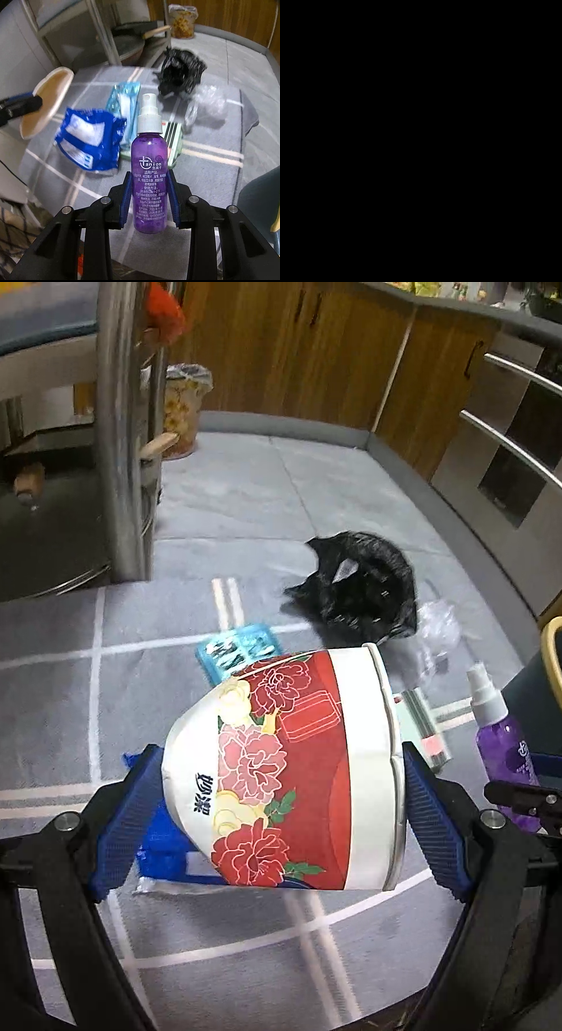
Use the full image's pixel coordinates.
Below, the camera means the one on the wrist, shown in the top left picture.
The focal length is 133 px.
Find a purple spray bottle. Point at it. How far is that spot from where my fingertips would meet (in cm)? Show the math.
Where the fingertips would meet: at (151, 178), depth: about 12.9 cm
Purple spray bottle: at (149, 172), depth: about 10.0 cm
Ahead = object depth - fingertip depth = 10.0 - 12.9 = -2.9 cm
Right of the fingertips: about -0.2 cm
Down from the fingertips: about -1.3 cm
Straight-line distance = sqrt(ahead^2 + right^2 + down^2) = sqrt((-2.9)^2 + (-0.2)^2 + (-1.3)^2) = 3.2 cm
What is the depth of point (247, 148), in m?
0.415
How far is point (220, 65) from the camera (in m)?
0.640
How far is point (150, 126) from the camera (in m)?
0.108
